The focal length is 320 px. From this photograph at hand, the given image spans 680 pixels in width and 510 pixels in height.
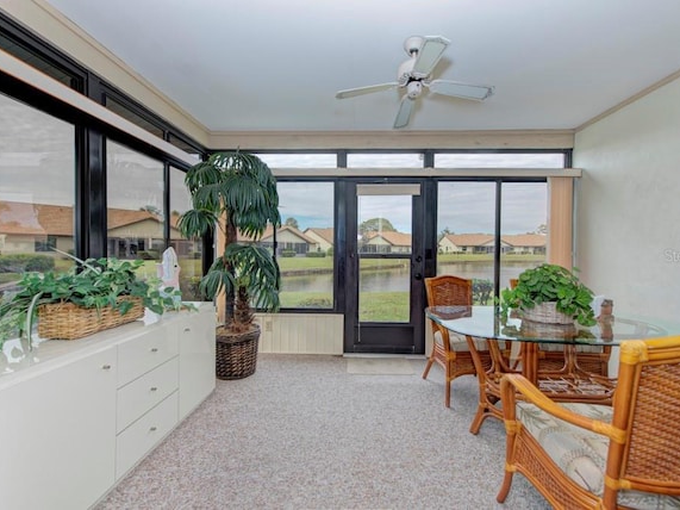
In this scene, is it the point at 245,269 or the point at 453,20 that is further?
the point at 245,269

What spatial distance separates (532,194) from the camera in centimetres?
373

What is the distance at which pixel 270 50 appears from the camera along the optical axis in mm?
2289

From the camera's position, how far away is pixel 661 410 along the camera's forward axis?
3.16ft

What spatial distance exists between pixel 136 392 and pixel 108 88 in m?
2.14

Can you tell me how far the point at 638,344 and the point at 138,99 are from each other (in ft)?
11.4

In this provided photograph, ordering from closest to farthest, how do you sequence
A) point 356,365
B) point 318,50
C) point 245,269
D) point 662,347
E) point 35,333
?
point 662,347
point 35,333
point 318,50
point 245,269
point 356,365

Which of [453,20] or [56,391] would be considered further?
[453,20]

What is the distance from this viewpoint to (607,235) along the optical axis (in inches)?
123

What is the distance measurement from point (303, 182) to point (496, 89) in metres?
2.22

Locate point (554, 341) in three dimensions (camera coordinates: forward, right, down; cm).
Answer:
(175, 119, 48)

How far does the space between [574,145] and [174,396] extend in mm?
4637

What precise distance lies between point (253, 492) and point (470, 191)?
11.5 feet

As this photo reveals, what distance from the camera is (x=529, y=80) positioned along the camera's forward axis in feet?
8.47

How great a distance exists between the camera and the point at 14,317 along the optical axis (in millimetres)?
1548

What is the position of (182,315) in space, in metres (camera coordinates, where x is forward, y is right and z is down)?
(2.39, -1.13, 0.43)

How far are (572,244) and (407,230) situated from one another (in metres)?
1.89

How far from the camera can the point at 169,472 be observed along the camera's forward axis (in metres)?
1.87

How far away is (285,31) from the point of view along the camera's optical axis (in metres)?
2.09

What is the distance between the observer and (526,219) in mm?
3735

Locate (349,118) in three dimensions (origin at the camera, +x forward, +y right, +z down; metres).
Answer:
(3.40, 0.11, -1.43)

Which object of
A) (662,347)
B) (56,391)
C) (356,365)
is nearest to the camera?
(662,347)

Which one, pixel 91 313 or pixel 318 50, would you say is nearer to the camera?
pixel 91 313
